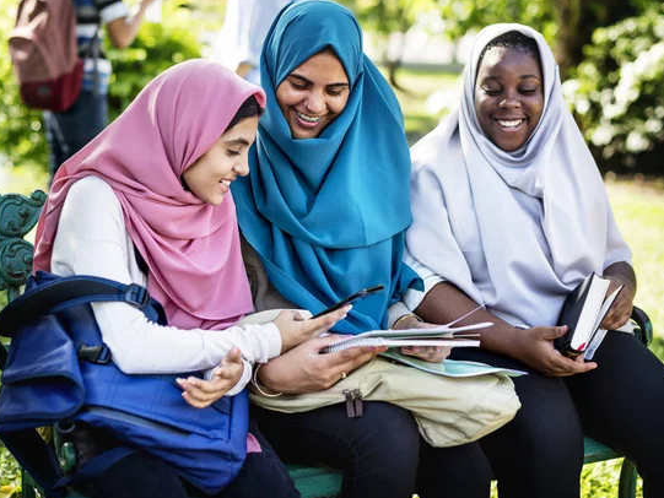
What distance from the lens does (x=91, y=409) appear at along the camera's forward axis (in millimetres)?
2032

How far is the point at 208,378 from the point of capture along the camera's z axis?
2.27 meters

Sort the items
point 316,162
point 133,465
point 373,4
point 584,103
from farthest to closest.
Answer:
point 373,4, point 584,103, point 316,162, point 133,465

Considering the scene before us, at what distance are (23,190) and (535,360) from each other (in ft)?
23.5

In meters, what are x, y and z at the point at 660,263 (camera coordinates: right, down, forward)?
(2.44, 0.10, 6.62)

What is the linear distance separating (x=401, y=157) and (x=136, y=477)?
1335 millimetres

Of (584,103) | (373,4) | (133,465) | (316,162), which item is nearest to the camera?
(133,465)

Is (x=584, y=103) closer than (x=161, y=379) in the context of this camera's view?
No

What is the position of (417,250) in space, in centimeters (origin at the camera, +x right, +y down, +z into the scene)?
(28, 1, 286)

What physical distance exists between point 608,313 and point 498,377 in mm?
576

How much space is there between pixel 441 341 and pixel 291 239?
2.05ft

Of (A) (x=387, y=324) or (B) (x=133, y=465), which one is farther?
(A) (x=387, y=324)

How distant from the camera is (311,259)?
264cm

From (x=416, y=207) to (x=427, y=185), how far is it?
0.27ft

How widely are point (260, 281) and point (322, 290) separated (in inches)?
7.6

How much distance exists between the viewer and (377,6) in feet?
67.6

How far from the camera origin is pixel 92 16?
490 cm

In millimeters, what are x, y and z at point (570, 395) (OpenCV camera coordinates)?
(718, 442, 2693)

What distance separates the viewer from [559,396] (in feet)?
8.56

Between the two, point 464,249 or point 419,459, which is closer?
point 419,459

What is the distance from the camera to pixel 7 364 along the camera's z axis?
2.09m

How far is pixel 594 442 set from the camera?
2.72 m

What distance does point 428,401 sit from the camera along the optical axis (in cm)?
237
